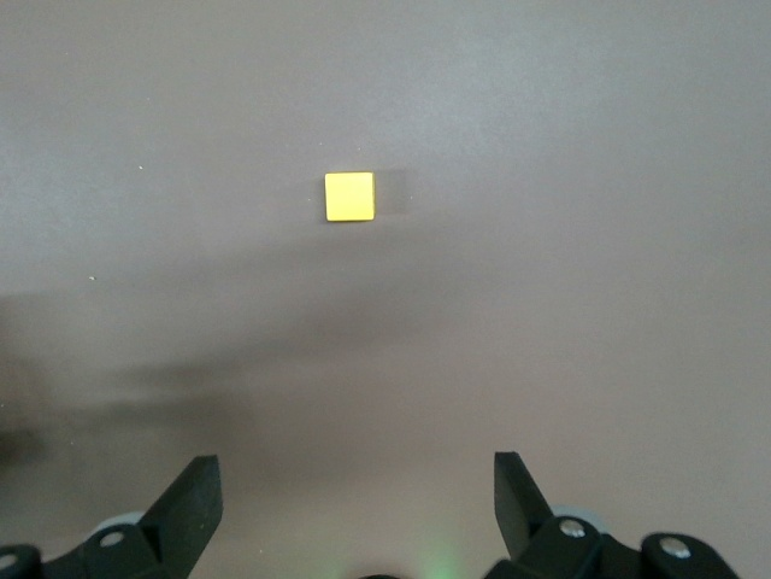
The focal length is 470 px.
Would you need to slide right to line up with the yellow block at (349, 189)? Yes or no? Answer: No
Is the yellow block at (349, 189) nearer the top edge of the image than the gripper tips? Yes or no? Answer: Yes.
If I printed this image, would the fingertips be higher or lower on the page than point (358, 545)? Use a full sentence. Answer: The fingertips are higher in the image.
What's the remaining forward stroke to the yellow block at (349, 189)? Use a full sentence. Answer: Measured along the approach axis, the fingertips are short of the yellow block at (349, 189) by 0.350 m.
